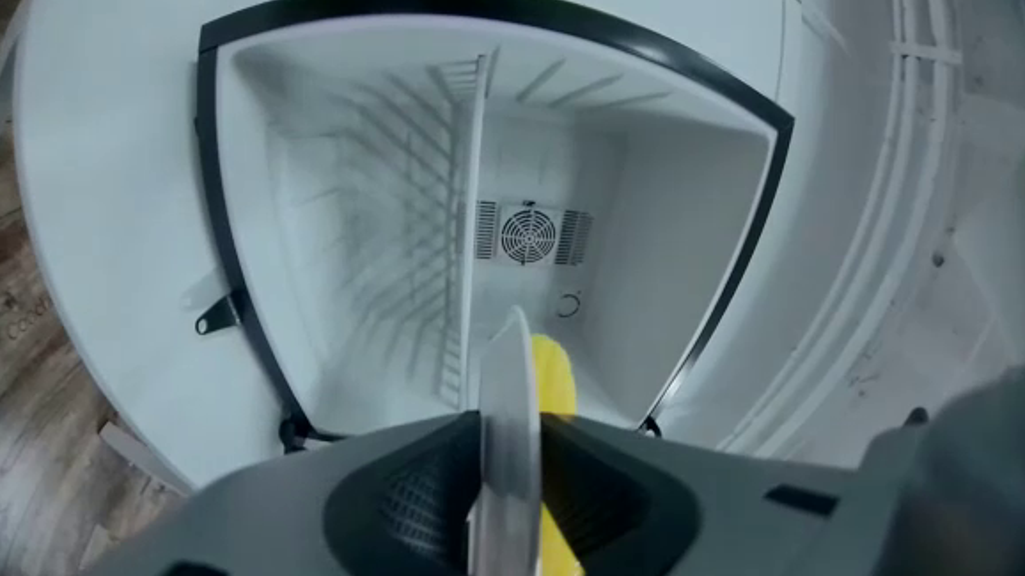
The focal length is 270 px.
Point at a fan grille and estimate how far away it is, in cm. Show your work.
Position in the image: (527, 238)
Opposite edges: (516, 261), (540, 213)
Apparent size = sqrt((540 - 516)^2 + (261 - 213)^2) = 54 px
True size: about 7.9 cm
Distance from the camera = focal length * true size / apparent size = 270 * 7.9 / 54 = 39.5 cm
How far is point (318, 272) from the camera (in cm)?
25.3
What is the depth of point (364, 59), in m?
0.14
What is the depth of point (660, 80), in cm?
13.4
